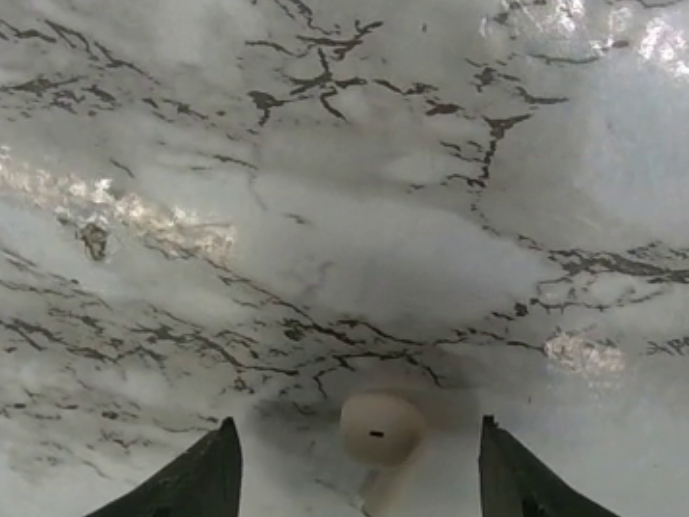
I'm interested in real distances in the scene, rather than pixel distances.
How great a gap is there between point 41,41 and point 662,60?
0.107 m

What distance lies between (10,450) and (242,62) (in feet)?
0.324

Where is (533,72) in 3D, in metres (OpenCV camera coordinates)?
(0.033, -0.032, 0.133)

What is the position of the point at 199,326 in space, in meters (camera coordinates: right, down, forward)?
(-0.029, 0.014, 0.153)

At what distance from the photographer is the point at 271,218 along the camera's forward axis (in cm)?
14.5

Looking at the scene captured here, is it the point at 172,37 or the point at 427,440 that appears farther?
the point at 427,440

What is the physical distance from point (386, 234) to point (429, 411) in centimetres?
3.9

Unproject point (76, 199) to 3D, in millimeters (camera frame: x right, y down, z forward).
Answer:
(-50, -11, 147)

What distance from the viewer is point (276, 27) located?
134 millimetres

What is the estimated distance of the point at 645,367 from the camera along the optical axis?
0.483ft

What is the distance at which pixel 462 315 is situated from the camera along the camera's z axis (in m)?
0.147

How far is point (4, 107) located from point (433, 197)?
79 millimetres

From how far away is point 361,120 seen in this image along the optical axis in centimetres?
13.8

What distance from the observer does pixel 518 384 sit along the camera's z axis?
0.495 ft

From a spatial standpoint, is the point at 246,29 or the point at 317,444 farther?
the point at 317,444

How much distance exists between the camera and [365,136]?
0.139m

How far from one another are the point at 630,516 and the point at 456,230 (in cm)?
7.6

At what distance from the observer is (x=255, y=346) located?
0.503 feet

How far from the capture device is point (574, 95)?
0.436ft

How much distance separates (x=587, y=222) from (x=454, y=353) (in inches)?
1.42

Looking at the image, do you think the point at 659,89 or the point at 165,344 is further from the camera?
the point at 165,344
